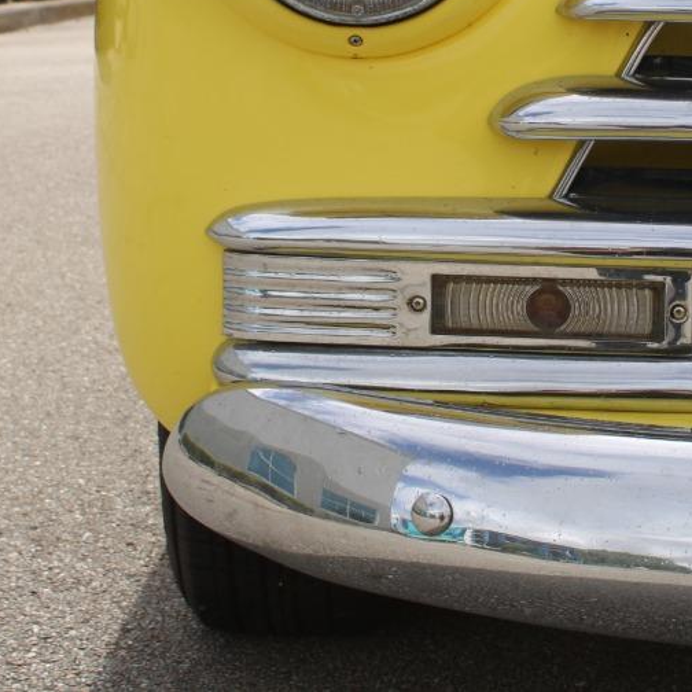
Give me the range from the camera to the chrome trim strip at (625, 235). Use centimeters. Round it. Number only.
146

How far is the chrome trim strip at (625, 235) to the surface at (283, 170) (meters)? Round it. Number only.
0.23

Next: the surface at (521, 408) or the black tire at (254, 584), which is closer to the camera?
surface at (521, 408)

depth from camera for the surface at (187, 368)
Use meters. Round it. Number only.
1.55

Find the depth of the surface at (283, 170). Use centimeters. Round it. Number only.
151

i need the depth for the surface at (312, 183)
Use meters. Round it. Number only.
1.51

